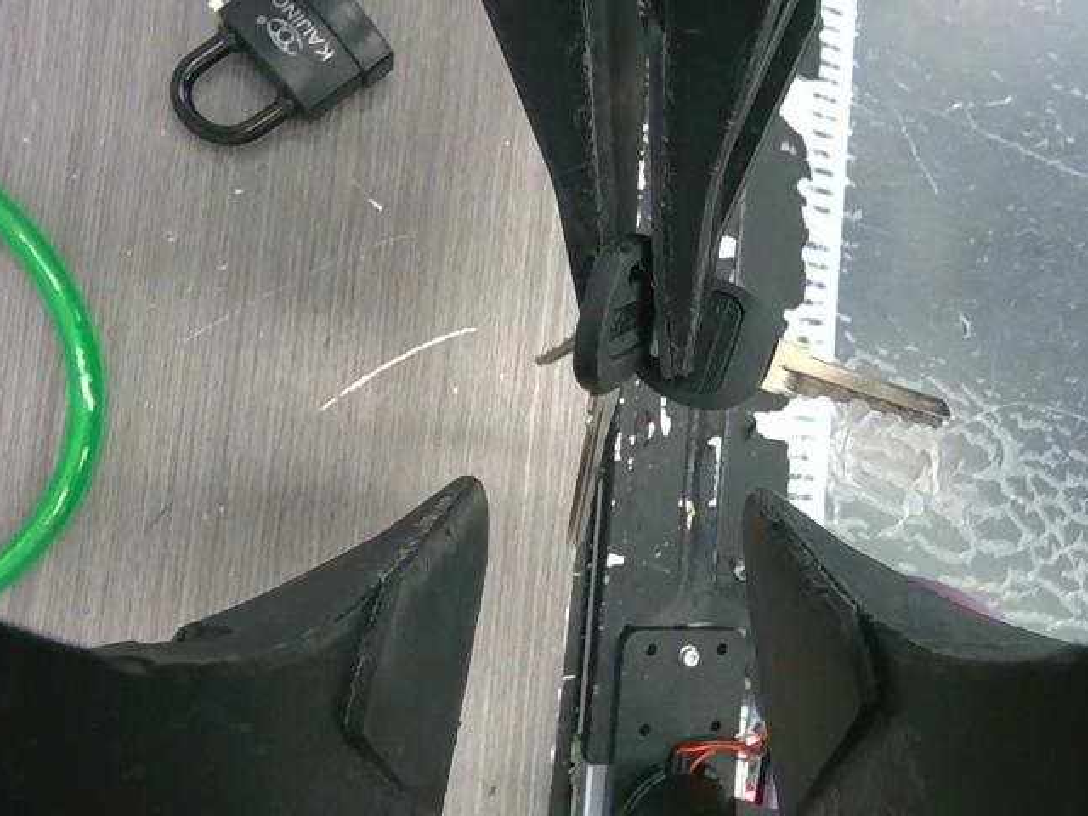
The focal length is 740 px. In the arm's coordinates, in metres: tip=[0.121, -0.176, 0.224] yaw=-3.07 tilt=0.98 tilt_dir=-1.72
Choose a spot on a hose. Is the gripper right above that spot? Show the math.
Hose: at (14, 233)
Going straight down, the gripper lands at: (474, 480)
Offset right in the image ≈ -0.182 m
Offset up in the image ≈ 0.095 m
Image right, in the arm's axes = (cos(yaw), sin(yaw)) = (cos(-3.07), sin(-3.07)) = (-0.997, -0.072)
Image up, in the arm's axes = (-sin(yaw), cos(yaw)) = (0.072, -0.997)
Move = offset right × image right + offset up × image up = -0.182 × (-0.997, -0.072) + 0.095 × (0.072, -0.997) = (0.188, -0.082) m
Target = tip + move = (0.121, -0.176) + (0.188, -0.082) = (0.309, -0.258) m
Length of the move = √(0.188² + (-0.082)²) = 0.205 m
Lined up (within 0.02 m)? 0.205 ≥ 0.02, so no
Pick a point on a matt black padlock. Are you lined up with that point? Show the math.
Matt black padlock: at (308, 41)
Going straight down, the gripper lands at: (474, 480)
Offset right in the image ≈ -0.078 m
Offset up in the image ≈ 0.185 m
Image right, in the arm's axes = (cos(yaw), sin(yaw)) = (cos(-3.07), sin(-3.07)) = (-0.997, -0.072)
Image up, in the arm's axes = (-sin(yaw), cos(yaw)) = (0.072, -0.997)
Move = offset right × image right + offset up × image up = -0.078 × (-0.997, -0.072) + 0.185 × (0.072, -0.997) = (0.091, -0.179) m
Target = tip + move = (0.121, -0.176) + (0.091, -0.179) = (0.212, -0.355) m
Length of the move = √(0.091² + (-0.179)²) = 0.201 m
Lined up (within 0.02 m)? 0.201 ≥ 0.02, so no
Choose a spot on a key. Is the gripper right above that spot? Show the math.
Key: at (750, 361)
Going straight down, the gripper lands at: (474, 480)
Offset right in the image ≈ 0.023 m
Offset up in the image ≈ 0.027 m
Image right, in the arm's axes = (cos(yaw), sin(yaw)) = (cos(-3.07), sin(-3.07)) = (-0.997, -0.072)
Image up, in the arm's axes = (-sin(yaw), cos(yaw)) = (0.072, -0.997)
Move = offset right × image right + offset up × image up = 0.023 × (-0.997, -0.072) + 0.027 × (0.072, -0.997) = (-0.021, -0.029) m
Target = tip + move = (0.121, -0.176) + (-0.021, -0.029) = (0.100, -0.205) m
Length of the move = √((-0.021)² + (-0.029)²) = 0.036 m
Lined up (within 0.02 m)? 0.036 ≥ 0.02, so no
